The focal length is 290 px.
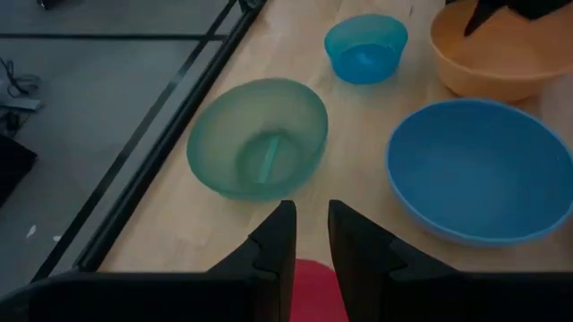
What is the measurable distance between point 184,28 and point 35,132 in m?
1.185

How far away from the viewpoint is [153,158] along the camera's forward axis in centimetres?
41.9

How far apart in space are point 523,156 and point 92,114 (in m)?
2.078

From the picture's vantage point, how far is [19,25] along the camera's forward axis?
2775 millimetres

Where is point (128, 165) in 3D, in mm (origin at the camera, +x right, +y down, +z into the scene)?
(-810, 11, 1456)

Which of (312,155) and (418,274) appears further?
(312,155)

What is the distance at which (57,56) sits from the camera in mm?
2272

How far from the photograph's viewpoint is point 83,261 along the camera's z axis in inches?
13.83

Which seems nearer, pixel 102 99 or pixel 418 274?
pixel 418 274

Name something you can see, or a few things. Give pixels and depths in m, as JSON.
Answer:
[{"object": "pink bowl", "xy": [315, 291], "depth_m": 0.286}]

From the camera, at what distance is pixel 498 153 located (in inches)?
12.04

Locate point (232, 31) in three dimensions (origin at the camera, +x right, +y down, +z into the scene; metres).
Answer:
(-0.110, -0.258, 0.563)

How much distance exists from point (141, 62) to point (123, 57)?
205 mm

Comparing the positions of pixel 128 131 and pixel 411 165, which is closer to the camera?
pixel 411 165

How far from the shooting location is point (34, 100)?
1.950 meters

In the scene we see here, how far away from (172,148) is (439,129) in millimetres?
367

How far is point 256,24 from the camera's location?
0.589 metres

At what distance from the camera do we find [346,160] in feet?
1.220
